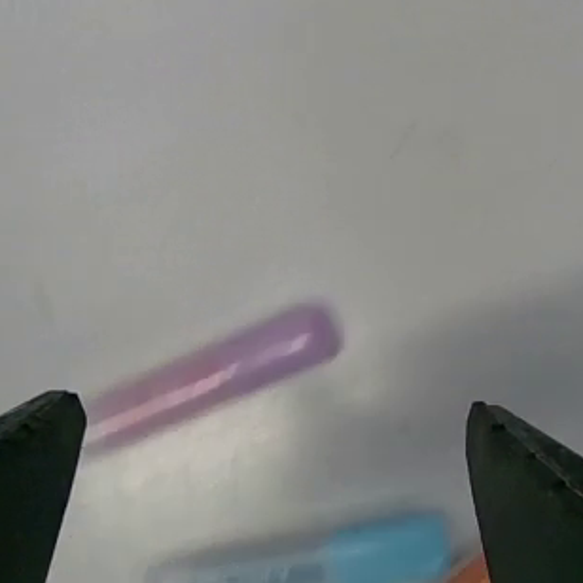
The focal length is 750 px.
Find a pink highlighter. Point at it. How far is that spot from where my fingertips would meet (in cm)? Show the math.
Where the fingertips would meet: at (268, 415), depth ≈ 14.9 cm
Pink highlighter: at (214, 373), depth ≈ 29.2 cm
Forward = object depth - fingertip depth = 29.2 - 14.9 = 14.3 cm
Right of the fingertips ≈ -2.7 cm
Down from the fingertips ≈ -0.1 cm
Total distance = √(forward² + right² + down²) = √(14.3² + (-2.7)² + (-0.1)²) = 14.6 cm
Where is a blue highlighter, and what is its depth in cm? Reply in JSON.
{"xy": [303, 561], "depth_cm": 28.7}
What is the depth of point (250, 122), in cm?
30.4
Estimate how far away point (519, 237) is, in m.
0.286
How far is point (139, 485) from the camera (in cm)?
30.2
